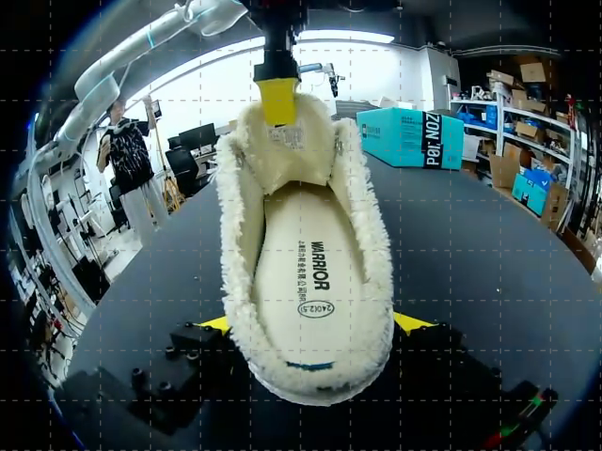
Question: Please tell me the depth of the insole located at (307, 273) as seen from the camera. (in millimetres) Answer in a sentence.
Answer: The depth is 102 millimetres.

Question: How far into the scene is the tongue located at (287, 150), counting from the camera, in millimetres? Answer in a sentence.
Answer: It's 124 millimetres away.

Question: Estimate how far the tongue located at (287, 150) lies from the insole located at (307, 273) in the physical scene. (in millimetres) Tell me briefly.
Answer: approx 82 millimetres

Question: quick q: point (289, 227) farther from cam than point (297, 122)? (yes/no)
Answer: Yes.

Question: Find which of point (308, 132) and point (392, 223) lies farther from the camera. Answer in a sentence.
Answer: Point (392, 223) lies farther out.

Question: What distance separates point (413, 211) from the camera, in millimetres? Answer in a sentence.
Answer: The camera is 225 millimetres from point (413, 211).

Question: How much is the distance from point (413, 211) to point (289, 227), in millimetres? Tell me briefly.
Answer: Roughly 172 millimetres in a straight line.

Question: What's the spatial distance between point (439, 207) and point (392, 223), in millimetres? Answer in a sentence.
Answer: I'd say 97 millimetres.

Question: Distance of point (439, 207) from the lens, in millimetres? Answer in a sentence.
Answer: The camera is 232 millimetres from point (439, 207).

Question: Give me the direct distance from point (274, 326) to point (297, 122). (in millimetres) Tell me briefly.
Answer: ~112 millimetres

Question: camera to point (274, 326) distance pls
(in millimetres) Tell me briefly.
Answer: Depth: 77 millimetres.

